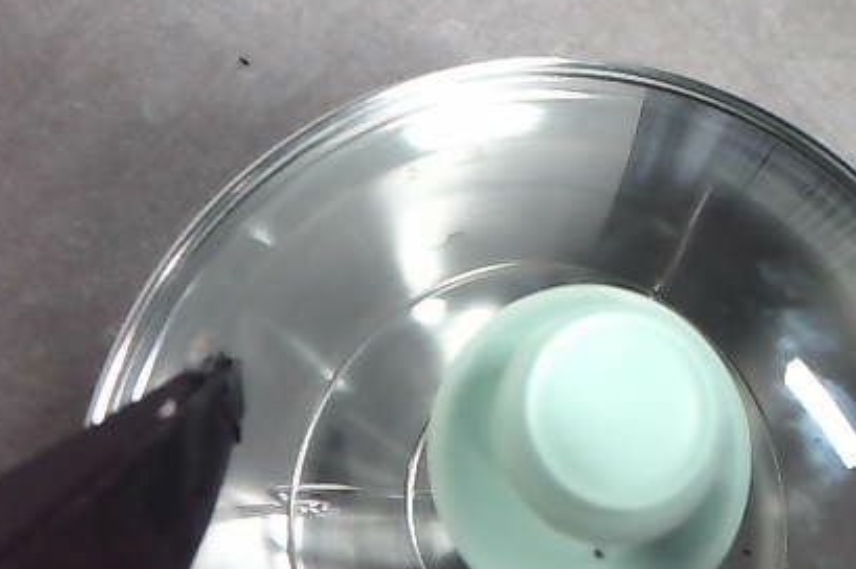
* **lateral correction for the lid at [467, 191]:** Left
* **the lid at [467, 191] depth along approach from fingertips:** 84mm
